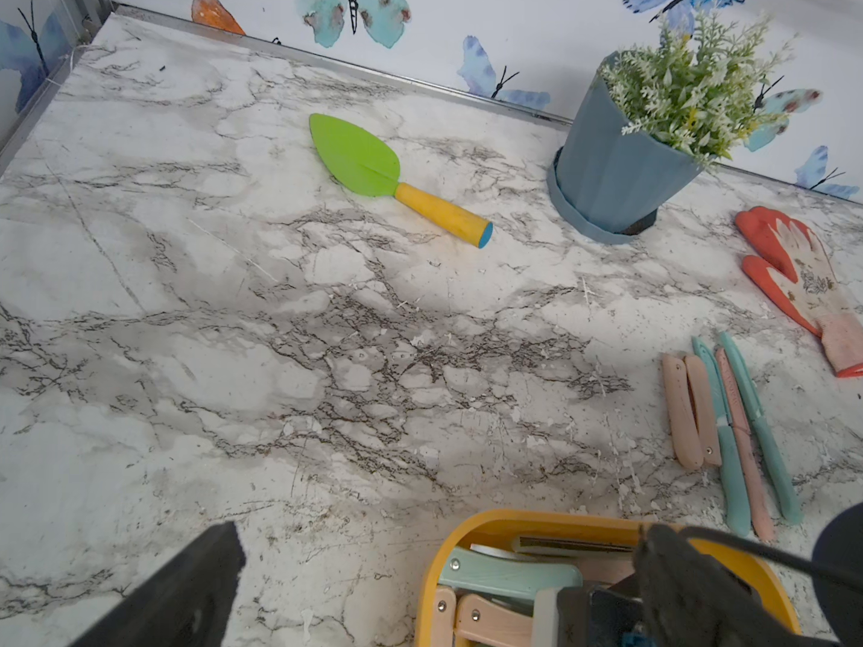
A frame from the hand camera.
Projected onto the approach axis, the distance from the fingertips to the teal handle at (772, 459) comes to 21.6 cm.
Taken left-right from the claw, the teal handle at (772, 459) is located 31.8 cm right.
